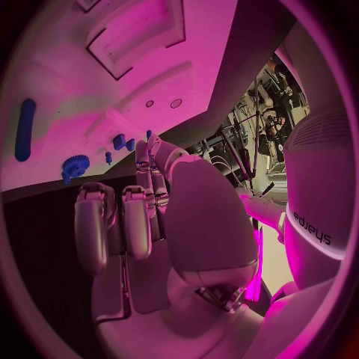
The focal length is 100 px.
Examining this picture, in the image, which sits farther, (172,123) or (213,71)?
(172,123)

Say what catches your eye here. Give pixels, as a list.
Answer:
- gear (74, 165)

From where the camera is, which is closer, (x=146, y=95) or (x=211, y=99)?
(x=146, y=95)

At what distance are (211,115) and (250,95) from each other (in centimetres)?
268.8

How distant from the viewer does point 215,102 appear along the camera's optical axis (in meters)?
0.223

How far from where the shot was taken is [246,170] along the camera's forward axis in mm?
628

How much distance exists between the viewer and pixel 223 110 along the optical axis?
29.5 cm

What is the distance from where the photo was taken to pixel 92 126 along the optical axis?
0.108m

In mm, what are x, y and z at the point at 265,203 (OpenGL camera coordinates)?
(388, -85, -333)

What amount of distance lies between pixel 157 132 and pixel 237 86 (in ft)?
0.741

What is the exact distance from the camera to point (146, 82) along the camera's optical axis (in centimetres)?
9.9

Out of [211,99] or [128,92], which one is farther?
[211,99]

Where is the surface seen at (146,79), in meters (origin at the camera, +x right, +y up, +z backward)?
(-0.036, 0.096, -0.095)

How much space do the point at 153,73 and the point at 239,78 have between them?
7.35 inches

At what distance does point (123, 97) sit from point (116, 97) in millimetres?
10

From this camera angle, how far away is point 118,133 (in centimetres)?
15.6

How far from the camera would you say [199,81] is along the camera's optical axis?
0.433 ft

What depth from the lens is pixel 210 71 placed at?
11.9 cm
